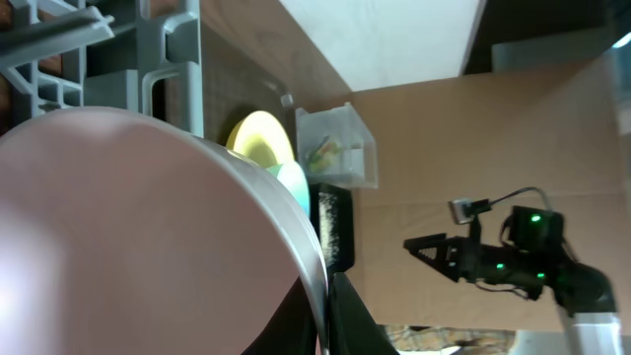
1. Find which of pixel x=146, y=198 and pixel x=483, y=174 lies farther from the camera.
Pixel x=483, y=174
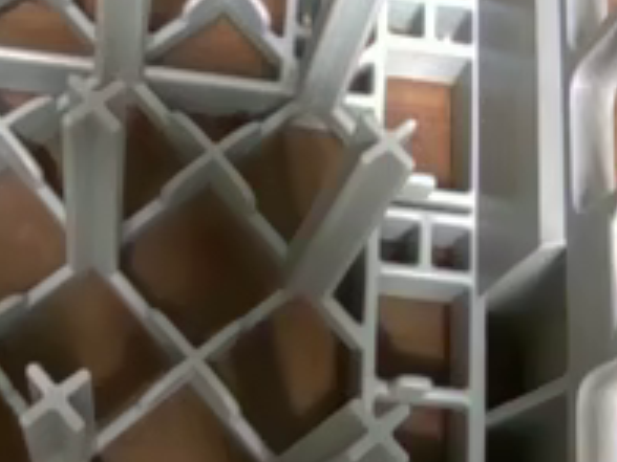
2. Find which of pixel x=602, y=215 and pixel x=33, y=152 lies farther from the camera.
Pixel x=33, y=152
